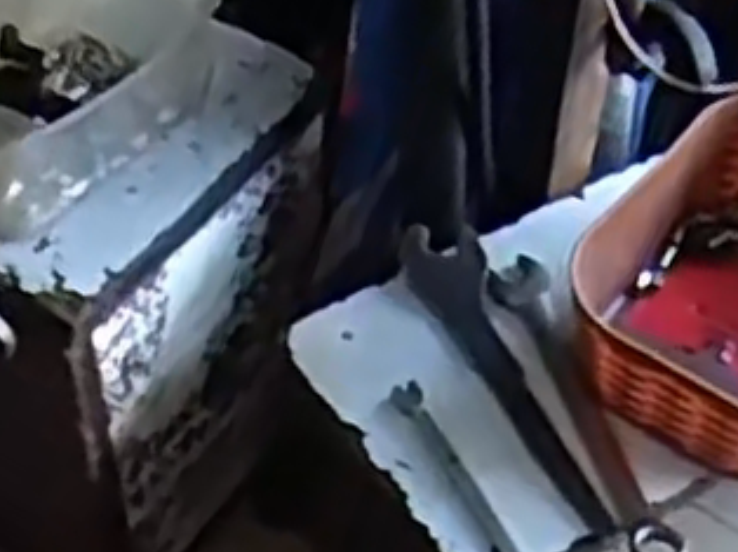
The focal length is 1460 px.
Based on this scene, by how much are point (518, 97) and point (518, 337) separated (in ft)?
0.485

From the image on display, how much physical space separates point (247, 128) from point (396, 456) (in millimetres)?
203

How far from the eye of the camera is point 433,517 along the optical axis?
2.300ft

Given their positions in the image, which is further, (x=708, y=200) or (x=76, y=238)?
(x=708, y=200)

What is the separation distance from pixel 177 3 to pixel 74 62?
6.6cm

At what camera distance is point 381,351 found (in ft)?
2.529

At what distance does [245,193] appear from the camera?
2.640 ft

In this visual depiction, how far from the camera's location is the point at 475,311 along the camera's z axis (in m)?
0.786

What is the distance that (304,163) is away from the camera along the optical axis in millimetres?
835

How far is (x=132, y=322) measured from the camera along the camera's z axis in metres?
0.754

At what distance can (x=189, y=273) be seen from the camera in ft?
2.567

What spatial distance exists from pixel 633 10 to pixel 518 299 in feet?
0.535

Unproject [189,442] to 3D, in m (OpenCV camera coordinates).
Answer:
(-0.108, 0.100, 0.872)

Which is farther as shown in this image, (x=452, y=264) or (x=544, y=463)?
(x=452, y=264)

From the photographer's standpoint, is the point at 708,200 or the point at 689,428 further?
the point at 708,200

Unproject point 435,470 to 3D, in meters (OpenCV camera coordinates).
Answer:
(0.033, 0.096, 0.717)

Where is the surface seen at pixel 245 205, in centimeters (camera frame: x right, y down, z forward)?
(-6.8, -3.9, 80.8)

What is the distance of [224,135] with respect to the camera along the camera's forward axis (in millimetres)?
801

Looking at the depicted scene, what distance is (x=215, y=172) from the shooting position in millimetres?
780

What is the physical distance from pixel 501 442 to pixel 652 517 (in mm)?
81

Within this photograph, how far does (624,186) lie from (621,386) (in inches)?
6.55
